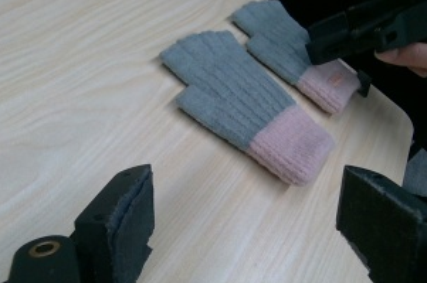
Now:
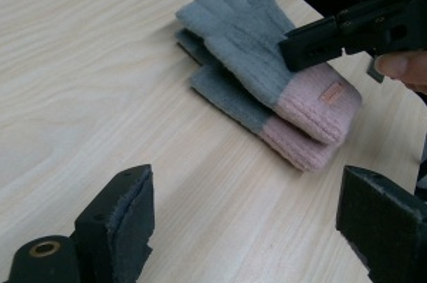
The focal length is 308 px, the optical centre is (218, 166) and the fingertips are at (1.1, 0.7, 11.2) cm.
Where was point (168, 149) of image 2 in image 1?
[155, 167]
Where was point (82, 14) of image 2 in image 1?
[70, 37]
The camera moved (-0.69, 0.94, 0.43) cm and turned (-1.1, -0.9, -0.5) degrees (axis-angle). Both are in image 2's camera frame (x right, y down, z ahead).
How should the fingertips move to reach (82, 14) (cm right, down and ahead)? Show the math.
Match in image 1: (70, 37)
Lens distortion: small
Without the rotation = (70, 37) rotated by (1.1, 0.9, 0.5) degrees = (76, 30)
Shift in y = 30 - 14 = 16 px
Pixels from centre = 30 - 166 = -136 px
Depth = (focal length · move down - pixels from centre · move ahead) / shift = (308 · 0.94 - (-136) · 0.43) / 16 = (289.52 - (-58.48)) / 16 = 348 / 16 = 21.8 cm
Right of the camera ≈ -9.7 cm
Down from the camera ≈ -10.9 cm
From the fingertips = (right, down, depth) - fingertips = (-9.7, -10.9, 21.8) - (1.1, 0.7, 11.2) = (-10.8, -11.6, 10.6) cm
Between the fingers? no
